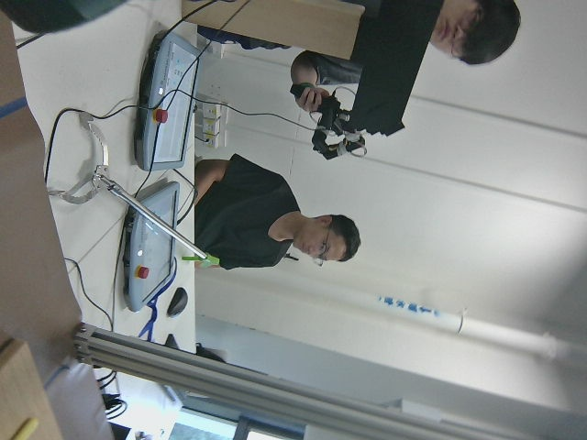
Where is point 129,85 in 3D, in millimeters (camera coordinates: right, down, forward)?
(-333, -278, 864)

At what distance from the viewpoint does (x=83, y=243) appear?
0.76 meters

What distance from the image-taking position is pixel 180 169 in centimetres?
113.3

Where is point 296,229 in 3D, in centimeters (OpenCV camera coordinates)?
(1.0, 2.5, 148.8)

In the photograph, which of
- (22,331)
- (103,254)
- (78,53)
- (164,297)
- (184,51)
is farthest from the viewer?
(164,297)

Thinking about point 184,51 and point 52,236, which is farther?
point 184,51

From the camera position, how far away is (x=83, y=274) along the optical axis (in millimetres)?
767

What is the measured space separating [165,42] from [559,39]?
198.8 centimetres

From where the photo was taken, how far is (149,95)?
35.06 inches

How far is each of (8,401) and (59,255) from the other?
0.17m

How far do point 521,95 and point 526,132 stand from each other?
224 millimetres

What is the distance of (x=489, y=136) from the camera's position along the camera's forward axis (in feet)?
7.92

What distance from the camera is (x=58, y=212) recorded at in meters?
0.68

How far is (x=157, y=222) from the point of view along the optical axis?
85.4cm

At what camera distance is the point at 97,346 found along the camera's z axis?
645mm

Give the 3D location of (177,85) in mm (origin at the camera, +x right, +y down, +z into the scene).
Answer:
(-274, -322, 1004)

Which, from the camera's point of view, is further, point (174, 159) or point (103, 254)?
point (174, 159)

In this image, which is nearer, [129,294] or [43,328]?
[43,328]

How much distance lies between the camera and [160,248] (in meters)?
1.02

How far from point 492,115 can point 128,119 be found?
6.810ft

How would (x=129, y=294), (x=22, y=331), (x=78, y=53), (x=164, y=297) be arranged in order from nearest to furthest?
(x=22, y=331), (x=78, y=53), (x=129, y=294), (x=164, y=297)

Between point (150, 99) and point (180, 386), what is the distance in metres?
0.57

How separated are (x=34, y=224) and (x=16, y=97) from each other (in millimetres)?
139
